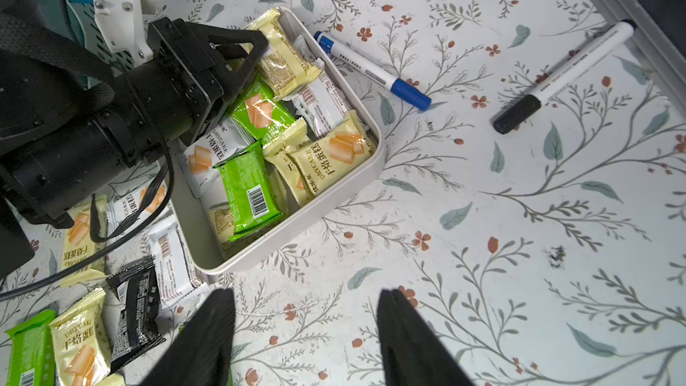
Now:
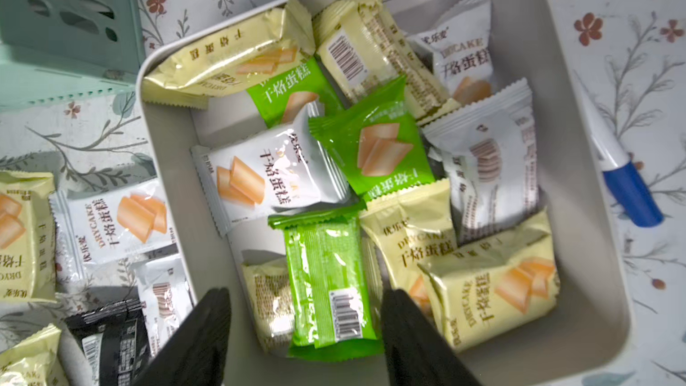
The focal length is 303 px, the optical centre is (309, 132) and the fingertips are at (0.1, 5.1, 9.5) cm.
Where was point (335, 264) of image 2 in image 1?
[247, 175]
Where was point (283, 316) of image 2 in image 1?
[230, 225]
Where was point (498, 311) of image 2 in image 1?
[336, 167]
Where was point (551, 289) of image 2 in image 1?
[365, 148]
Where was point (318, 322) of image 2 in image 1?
[243, 210]
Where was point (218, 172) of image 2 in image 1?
[189, 158]
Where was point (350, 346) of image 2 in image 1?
[263, 220]
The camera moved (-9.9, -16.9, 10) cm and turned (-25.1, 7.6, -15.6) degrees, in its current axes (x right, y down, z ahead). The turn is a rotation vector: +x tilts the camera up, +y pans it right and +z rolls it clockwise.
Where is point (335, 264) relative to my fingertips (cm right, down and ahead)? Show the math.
In image 1: (247, 175)
Lens distortion: small
Corrected for the turn = (247, 175) rotated by (25.1, -7.6, 15.6) degrees = (208, 13)
Shift in y = 13 − 264 = -251 px
Pixels from centre = 13 − 132 = -119 px
Depth = (focal length × move down − pixels from centre × move ahead) ÷ shift = (303 × (-16.9) − (-119) × 10) ÷ (-251) = (-5120.7 − (-1190)) ÷ (-251) = -3930.7 ÷ (-251) = 15.7 cm
Right of the camera ≈ 1.4 cm
Down from the camera ≈ 6.4 cm
Offset = (right, down, depth) − fingertips = (1.4, 6.4, 15.7) − (0.1, 5.1, 9.5) = (1.3, 1.3, 6.2) cm
Between the fingers? no
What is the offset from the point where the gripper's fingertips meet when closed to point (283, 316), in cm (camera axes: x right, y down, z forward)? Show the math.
In image 1: (230, 225)
Lens distortion: small
Corrected for the turn = (230, 225) rotated by (25.1, -7.6, 15.6) degrees = (183, 61)
Shift in y = 61 − 316 = -255 px
Pixels from centre = 61 − 132 = -71 px
Depth = (focal length × move down − pixels from centre × move ahead) ÷ shift = (303 × (-16.9) − (-71) × 10) ÷ (-255) = (-5120.7 − (-710)) ÷ (-255) = -4410.7 ÷ (-255) = 17.3 cm
Right of the camera ≈ -1.4 cm
Down from the camera ≈ 9.8 cm
Offset = (right, down, depth) − fingertips = (-1.4, 9.8, 17.3) − (0.1, 5.1, 9.5) = (-1.5, 4.7, 7.8) cm
Between the fingers? no
